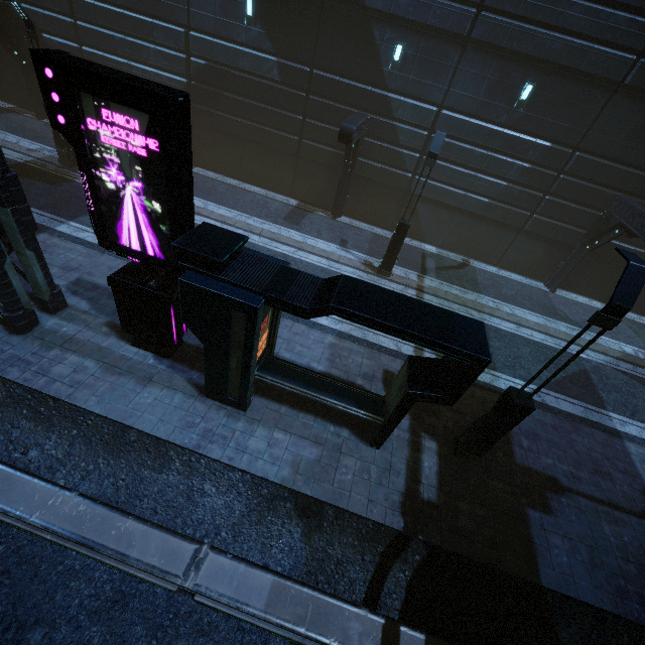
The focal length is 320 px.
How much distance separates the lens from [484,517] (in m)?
7.36

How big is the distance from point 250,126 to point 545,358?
677 inches

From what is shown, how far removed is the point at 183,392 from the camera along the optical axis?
7.97 m

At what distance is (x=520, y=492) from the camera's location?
803cm

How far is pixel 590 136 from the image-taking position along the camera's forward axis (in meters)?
13.5

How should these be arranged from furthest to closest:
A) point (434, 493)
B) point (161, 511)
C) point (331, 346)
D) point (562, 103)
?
1. point (562, 103)
2. point (331, 346)
3. point (434, 493)
4. point (161, 511)

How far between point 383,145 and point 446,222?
200 inches

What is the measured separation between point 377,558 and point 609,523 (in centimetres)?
600

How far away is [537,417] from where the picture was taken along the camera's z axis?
395 inches

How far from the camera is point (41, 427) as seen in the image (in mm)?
7285

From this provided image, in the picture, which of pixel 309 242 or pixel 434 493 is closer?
pixel 434 493

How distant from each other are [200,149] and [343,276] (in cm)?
1624

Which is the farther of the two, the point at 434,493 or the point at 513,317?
the point at 513,317

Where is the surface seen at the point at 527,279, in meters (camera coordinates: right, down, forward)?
(11.05, -2.31, 17.38)

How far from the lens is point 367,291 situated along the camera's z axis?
6.20m

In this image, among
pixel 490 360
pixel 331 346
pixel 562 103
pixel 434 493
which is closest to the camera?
pixel 490 360

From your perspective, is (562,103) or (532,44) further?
(562,103)

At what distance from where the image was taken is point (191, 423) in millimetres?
7438

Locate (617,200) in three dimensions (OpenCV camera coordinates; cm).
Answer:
(1291, -536, 1412)

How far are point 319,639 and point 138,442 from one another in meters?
5.17

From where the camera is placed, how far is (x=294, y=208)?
17422 mm

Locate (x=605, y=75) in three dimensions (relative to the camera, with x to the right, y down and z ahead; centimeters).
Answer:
(1064, -931, 1213)

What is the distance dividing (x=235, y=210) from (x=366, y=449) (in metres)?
12.8
